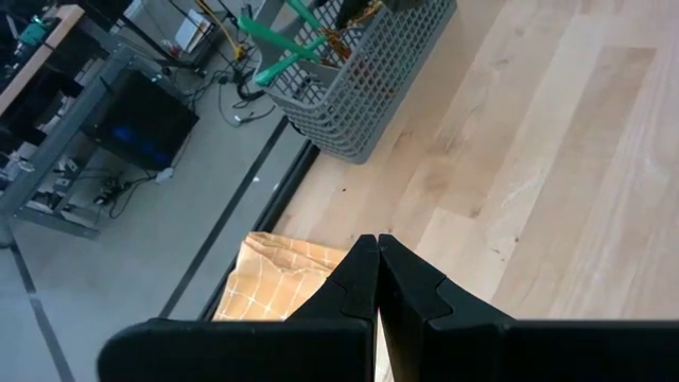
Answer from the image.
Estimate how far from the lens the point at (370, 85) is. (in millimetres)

429

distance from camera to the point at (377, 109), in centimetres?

45.5

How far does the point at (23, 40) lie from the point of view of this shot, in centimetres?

188.7

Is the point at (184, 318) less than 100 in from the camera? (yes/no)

yes

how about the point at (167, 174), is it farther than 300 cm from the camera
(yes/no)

no

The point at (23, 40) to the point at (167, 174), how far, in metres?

1.012

